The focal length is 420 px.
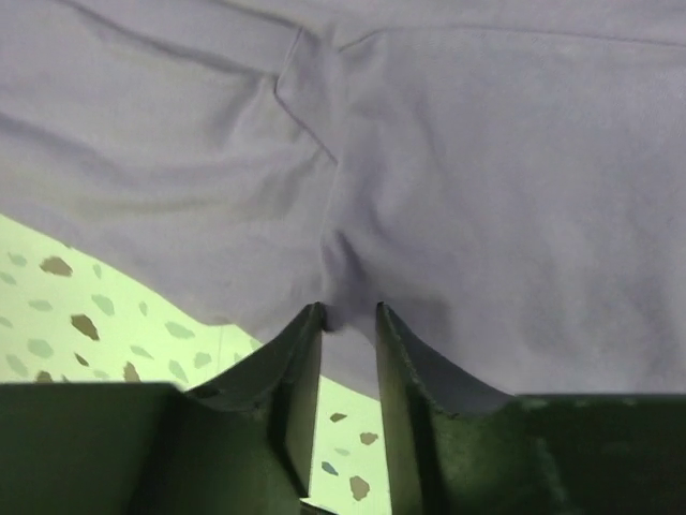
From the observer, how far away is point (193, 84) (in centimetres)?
17.1

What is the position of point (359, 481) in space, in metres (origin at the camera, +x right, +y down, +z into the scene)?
(0.005, 0.127, 0.245)

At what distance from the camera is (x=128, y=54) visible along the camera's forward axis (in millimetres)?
168

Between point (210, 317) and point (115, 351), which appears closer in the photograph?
point (210, 317)

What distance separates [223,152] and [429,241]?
0.311 feet

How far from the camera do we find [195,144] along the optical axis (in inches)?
7.13

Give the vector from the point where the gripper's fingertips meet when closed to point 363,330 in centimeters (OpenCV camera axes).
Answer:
(0.7, 1.3, 4.3)

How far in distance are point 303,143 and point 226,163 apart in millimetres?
37

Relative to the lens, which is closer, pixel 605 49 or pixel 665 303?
pixel 605 49

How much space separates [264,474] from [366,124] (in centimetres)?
13.2

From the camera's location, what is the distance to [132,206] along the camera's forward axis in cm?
19.9

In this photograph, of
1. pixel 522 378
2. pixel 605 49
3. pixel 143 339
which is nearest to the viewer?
pixel 605 49

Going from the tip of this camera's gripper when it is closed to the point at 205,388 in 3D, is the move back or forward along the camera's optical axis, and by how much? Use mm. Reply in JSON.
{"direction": "back", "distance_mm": 73}

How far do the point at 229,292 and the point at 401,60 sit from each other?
0.422 ft

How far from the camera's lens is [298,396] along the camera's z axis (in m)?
0.09

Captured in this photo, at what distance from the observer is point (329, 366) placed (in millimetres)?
211

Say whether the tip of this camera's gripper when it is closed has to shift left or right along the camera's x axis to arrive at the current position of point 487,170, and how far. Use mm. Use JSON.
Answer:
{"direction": "right", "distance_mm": 52}

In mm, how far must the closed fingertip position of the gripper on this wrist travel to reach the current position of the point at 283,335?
41

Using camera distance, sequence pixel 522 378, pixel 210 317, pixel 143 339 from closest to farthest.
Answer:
pixel 522 378 < pixel 210 317 < pixel 143 339

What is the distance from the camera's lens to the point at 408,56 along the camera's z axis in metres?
0.15

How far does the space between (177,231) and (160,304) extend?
49 mm

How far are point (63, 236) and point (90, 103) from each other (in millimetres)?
73

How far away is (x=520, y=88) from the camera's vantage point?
0.474 feet

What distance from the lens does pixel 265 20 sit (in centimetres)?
15.5

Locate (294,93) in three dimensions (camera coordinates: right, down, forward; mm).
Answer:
(-22, -66, 163)

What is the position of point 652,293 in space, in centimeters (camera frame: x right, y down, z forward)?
(11.5, 1.1, 16.0)

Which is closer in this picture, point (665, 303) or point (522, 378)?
point (665, 303)
